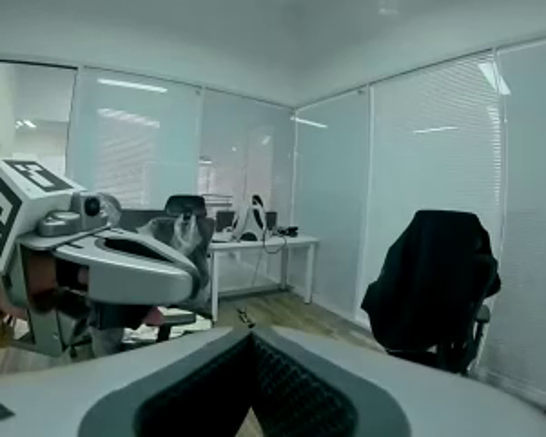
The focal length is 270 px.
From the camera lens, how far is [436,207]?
1997 mm

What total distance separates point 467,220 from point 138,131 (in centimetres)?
262.1

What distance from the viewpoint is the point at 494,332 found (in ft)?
5.203

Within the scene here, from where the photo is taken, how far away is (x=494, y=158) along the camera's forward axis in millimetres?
1617

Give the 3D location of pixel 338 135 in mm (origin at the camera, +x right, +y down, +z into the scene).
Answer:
(693, -865, 2768)

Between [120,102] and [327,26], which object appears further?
[327,26]

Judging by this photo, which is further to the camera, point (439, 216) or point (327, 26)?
point (327, 26)

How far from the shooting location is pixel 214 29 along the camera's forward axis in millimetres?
2576

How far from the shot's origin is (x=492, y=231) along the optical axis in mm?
1650

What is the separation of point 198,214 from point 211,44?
194.8 cm

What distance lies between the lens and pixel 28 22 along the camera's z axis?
1592 millimetres

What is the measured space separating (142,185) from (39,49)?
1650mm

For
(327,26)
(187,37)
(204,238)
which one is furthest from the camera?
(327,26)

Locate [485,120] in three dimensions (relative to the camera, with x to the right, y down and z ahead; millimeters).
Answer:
(1525, -662, 1634)

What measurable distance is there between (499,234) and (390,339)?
117.1cm

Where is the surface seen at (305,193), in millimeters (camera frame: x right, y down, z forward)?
(385, -294, 3196)

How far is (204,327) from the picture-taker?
1456 millimetres

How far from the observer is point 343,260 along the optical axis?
2761 millimetres

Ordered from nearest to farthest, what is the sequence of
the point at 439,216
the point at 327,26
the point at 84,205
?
the point at 84,205 → the point at 439,216 → the point at 327,26

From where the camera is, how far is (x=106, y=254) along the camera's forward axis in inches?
7.64

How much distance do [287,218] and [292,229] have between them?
1.298ft

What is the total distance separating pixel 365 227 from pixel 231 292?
1651mm

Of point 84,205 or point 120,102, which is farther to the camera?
point 120,102
